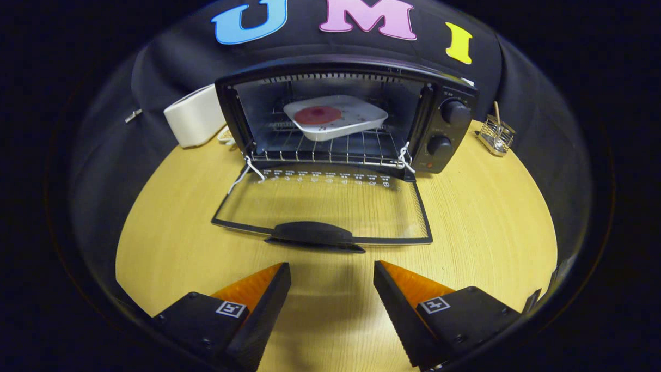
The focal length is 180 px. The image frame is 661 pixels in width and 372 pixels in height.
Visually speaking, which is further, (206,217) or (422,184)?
(422,184)

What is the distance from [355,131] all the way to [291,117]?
10.6 cm

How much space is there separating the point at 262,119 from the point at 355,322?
363 millimetres

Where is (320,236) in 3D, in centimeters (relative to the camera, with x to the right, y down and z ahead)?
(-1.0, 5.8, 17.1)

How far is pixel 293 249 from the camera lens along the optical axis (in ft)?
0.650

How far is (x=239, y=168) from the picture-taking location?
0.304 m

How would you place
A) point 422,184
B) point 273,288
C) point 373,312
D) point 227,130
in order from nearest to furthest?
1. point 273,288
2. point 373,312
3. point 422,184
4. point 227,130

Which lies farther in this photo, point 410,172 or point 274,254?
point 410,172

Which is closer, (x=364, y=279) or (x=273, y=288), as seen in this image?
(x=273, y=288)

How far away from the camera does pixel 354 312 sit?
0.141 m

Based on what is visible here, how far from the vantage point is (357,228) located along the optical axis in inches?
8.52

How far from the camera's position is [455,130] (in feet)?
0.609

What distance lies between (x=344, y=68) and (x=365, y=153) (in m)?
0.137

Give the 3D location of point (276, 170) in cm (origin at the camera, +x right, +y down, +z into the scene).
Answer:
(-8.4, -2.9, 26.9)

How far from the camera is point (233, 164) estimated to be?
1.028 feet

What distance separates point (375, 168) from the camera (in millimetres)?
240

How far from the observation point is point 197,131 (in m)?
0.347

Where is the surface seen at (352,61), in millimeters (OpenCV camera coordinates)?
(22, -150, 141)

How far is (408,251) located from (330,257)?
96 mm

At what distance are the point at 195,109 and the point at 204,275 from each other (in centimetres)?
41.4

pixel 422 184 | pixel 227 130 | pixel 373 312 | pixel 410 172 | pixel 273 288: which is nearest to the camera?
pixel 273 288

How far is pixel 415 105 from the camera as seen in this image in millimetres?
187

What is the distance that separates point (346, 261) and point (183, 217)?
280 millimetres
